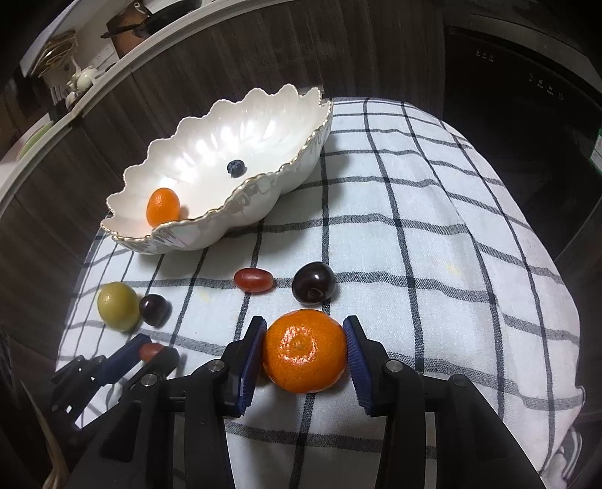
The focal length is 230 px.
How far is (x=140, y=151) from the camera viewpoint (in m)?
0.700

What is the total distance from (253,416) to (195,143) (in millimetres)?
354

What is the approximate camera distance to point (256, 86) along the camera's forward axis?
1.850 ft

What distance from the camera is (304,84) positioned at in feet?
1.853

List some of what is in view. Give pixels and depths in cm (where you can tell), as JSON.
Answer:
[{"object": "mandarin", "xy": [304, 356], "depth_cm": 9.6}, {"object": "checked cloth", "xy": [433, 233], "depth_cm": 15.4}, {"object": "dark appliance", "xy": [527, 94]}]

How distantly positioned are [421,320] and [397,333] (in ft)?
0.057

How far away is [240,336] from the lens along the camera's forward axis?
0.151 m

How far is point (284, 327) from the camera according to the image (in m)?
0.106

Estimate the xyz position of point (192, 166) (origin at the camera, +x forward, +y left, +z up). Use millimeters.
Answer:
(297, 165, 137)

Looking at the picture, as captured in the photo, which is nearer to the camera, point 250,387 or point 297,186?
point 250,387

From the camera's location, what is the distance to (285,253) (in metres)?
0.182

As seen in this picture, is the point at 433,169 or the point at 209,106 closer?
the point at 433,169

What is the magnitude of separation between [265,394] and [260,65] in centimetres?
76.7

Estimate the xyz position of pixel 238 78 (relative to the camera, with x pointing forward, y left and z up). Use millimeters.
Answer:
(535, 201, 555)

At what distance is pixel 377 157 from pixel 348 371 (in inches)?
8.09

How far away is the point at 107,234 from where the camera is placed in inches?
11.03

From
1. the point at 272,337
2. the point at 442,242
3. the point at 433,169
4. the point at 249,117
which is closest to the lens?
the point at 272,337

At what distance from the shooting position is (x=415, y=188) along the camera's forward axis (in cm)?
18.3
